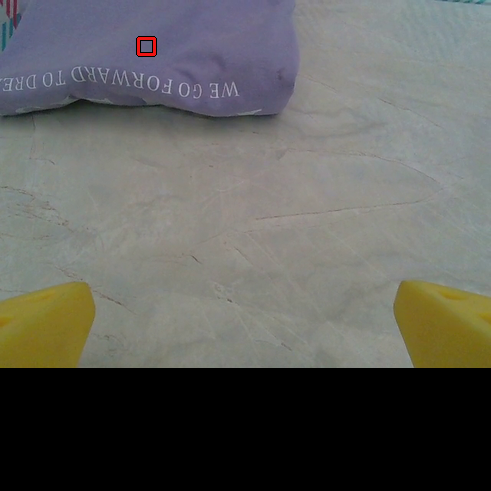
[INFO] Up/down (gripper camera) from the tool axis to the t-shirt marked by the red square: up
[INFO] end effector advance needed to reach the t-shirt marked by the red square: 153 mm
